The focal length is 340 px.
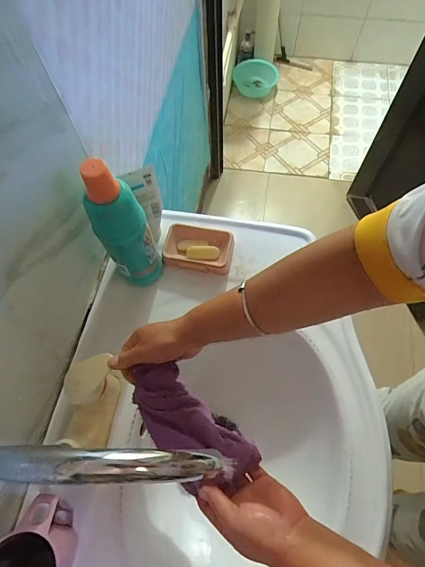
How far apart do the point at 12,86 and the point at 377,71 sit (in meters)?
2.09

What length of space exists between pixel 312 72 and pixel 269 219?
0.98 m

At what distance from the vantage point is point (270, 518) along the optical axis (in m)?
0.34

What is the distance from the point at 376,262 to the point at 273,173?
53.80 inches

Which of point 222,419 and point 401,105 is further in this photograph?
point 401,105

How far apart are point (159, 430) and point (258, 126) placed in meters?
1.65

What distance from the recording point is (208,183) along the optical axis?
1.54 m

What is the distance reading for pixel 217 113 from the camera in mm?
1346

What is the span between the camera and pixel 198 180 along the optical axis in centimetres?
142.1

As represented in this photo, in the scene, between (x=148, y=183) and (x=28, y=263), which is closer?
(x=28, y=263)

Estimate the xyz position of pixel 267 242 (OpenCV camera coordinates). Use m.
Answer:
(0.102, -0.076, 0.630)

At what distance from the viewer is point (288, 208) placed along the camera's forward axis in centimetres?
157.1

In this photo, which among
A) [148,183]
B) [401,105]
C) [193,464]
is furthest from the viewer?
[401,105]

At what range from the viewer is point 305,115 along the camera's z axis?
171.6cm

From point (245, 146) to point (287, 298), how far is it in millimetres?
1485

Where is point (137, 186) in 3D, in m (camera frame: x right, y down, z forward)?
(-0.116, -0.150, 0.534)

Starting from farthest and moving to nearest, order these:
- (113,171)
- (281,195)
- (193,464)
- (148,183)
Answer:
(281,195) > (113,171) > (148,183) > (193,464)

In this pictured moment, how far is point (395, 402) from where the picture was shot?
0.64 metres

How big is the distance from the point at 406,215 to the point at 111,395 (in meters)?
0.43

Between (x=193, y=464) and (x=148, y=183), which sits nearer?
(x=193, y=464)

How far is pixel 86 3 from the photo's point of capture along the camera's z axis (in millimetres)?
439

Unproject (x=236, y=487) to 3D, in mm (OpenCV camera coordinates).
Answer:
(28, 240, 406)

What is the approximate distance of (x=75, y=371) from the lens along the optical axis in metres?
0.45
